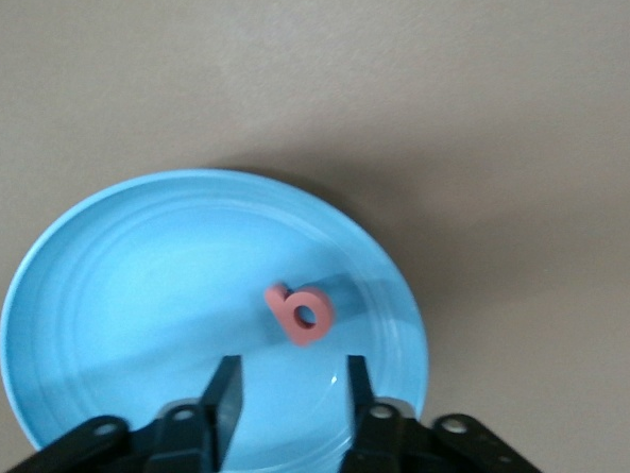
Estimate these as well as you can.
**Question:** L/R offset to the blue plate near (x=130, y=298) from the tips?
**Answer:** 0.082 m to the left.

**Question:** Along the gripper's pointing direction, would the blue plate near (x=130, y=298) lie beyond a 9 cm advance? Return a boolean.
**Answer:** False

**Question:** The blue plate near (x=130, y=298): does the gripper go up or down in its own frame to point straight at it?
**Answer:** Up.

